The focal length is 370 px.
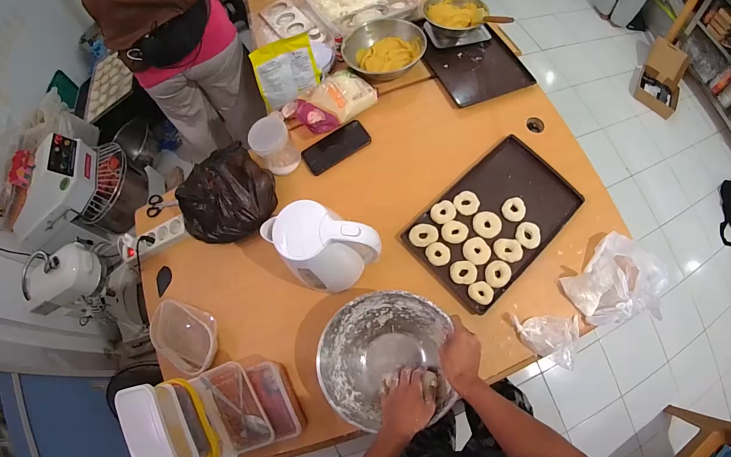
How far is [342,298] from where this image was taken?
79.4cm

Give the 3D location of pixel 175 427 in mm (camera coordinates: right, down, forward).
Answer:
(-347, 339, 507)

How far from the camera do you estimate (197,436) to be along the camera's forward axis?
0.558 m

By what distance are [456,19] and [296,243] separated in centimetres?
74.8

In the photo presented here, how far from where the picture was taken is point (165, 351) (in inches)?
29.02

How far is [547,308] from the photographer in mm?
683

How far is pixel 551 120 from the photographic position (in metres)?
0.817

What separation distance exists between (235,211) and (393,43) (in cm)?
60.7

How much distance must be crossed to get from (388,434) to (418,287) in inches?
12.46

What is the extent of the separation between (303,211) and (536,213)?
0.499 meters

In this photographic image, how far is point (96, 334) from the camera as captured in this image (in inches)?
58.49

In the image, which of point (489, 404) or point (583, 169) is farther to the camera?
point (583, 169)

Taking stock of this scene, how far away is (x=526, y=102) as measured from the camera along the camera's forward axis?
0.847 meters

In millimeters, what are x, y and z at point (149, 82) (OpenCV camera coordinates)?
(-738, -475, 991)

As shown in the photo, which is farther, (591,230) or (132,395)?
(591,230)

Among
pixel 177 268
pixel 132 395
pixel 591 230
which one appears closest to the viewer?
pixel 132 395

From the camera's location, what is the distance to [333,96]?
83.0cm

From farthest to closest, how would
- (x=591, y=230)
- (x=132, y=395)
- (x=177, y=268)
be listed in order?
1. (x=177, y=268)
2. (x=591, y=230)
3. (x=132, y=395)

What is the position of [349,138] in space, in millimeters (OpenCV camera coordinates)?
(-43, -218, 867)

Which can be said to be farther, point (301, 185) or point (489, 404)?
point (301, 185)

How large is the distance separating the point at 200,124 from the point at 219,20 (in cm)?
52.9

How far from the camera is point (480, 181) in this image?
791 millimetres

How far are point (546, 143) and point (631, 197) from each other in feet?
3.381
